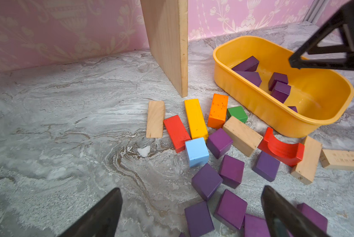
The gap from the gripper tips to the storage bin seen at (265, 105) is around 20.7 centimeters.
